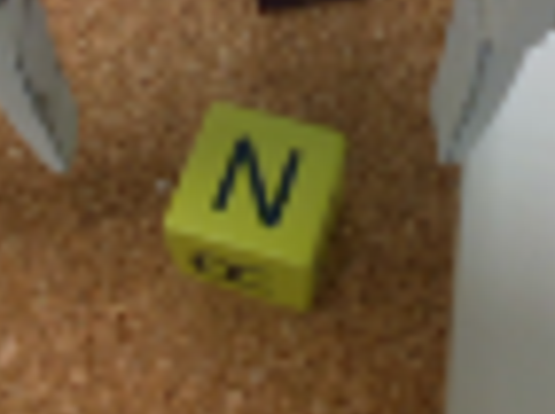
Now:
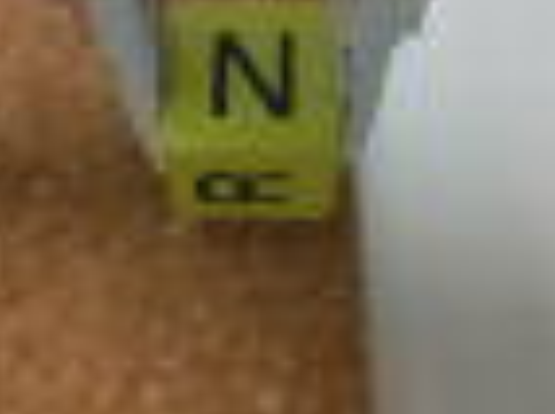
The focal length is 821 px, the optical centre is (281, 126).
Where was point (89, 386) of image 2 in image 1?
[178, 382]
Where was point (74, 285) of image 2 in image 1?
[177, 283]
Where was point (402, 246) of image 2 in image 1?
[493, 306]
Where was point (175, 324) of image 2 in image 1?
[264, 339]
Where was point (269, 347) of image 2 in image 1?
[349, 379]
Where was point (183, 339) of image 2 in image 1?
[269, 355]
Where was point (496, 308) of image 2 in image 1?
out of view
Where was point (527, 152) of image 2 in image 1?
out of view
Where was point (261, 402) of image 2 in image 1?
out of view
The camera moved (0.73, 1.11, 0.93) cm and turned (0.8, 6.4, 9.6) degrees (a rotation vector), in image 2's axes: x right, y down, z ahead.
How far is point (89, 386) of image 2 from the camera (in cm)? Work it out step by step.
Match in image 1: (178, 382)
Lens distortion: small
Without the rotation = (178, 382) rotated by (-0.8, -6.4, -9.6) degrees = (129, 421)
Parallax in x = 129 − 89 = 40 px
Pixels from centre = 129 − 281 = -152 px
Depth = (focal length × move right − pixels from centre × move ahead) ÷ parallax = (821 × 0.73 − (-152) × 0.93) ÷ 40 = (599.33 − (-141.36)) ÷ 40 = 740.69 ÷ 40 = 18.5 cm
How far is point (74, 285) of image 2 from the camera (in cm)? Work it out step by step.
Match in image 1: (177, 283)
Lens distortion: small
Without the rotation = (177, 283) rotated by (-0.8, -6.4, -9.6) degrees = (112, 321)
Parallax in x = 112 − 74 = 38 px
Pixels from centre = 112 − 281 = -169 px
Depth = (focal length × move right − pixels from centre × move ahead) ÷ parallax = (821 × 0.73 − (-169) × 0.93) ÷ 38 = (599.33 − (-157.17)) ÷ 38 = 756.5 ÷ 38 = 19.9 cm
